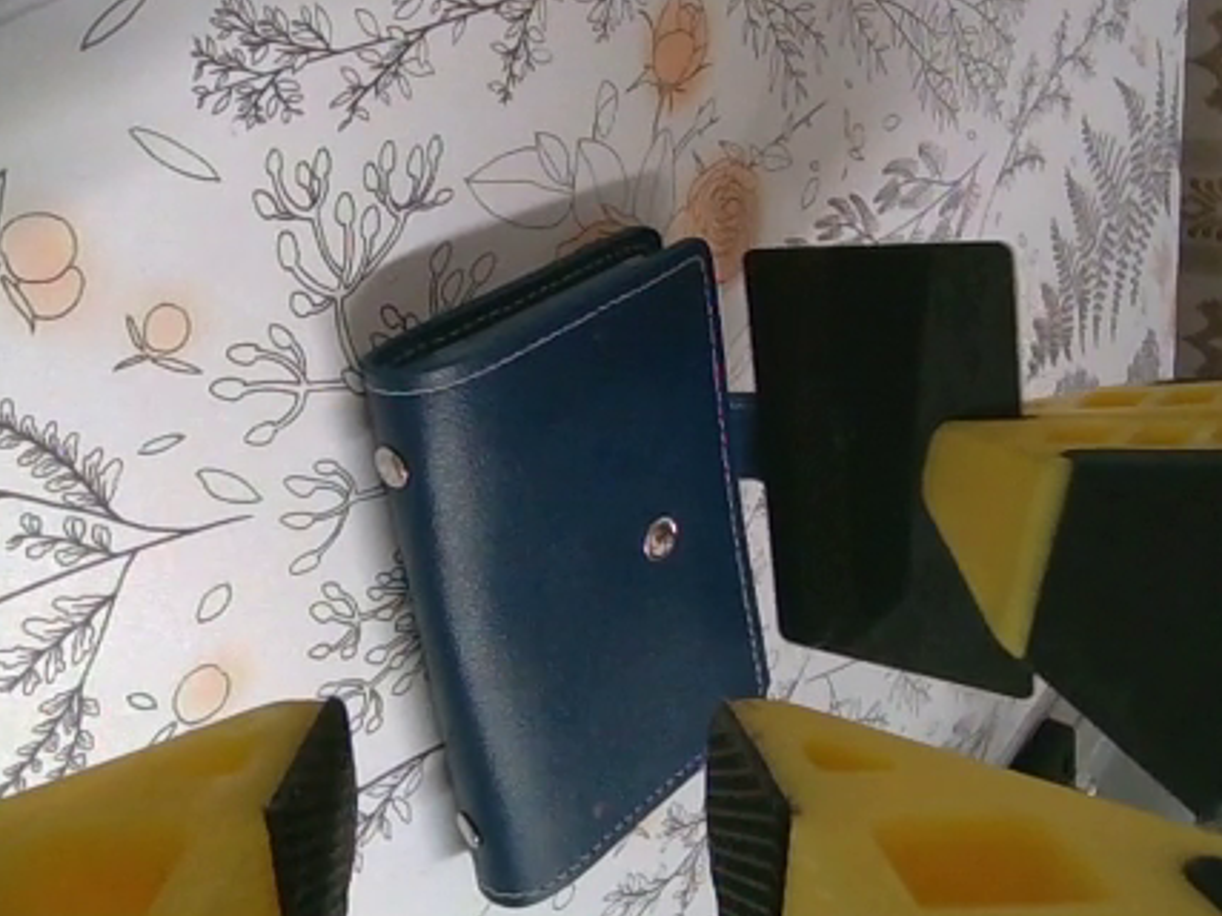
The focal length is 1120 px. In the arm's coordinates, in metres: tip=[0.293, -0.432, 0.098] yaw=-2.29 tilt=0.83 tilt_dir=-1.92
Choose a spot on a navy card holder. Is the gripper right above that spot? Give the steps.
Navy card holder: pixel (548, 413)
Spot straight below the gripper: (105, 531)
Error right in the picture ≈ 0.067 m
Error up in the picture ≈ 0.007 m
Picture right, in the arm's axes = (cos(yaw), sin(yaw)) = (cos(-2.29), sin(-2.29)) = (-0.659, -0.752)
Picture up, in the arm's axes = (-sin(yaw), cos(yaw)) = (0.752, -0.659)
Move = error right × picture right + error up × picture up = 0.067 × (-0.659, -0.752) + 0.007 × (0.752, -0.659) = (-0.039, -0.055) m
New position = tip + move = (0.293, -0.432) + (-0.039, -0.055) = (0.254, -0.487) m
Length of the move = √((-0.039)² + (-0.055)²) = 0.067 m
Lined up (within 0.02 m)? 0.067 ≥ 0.02, so no
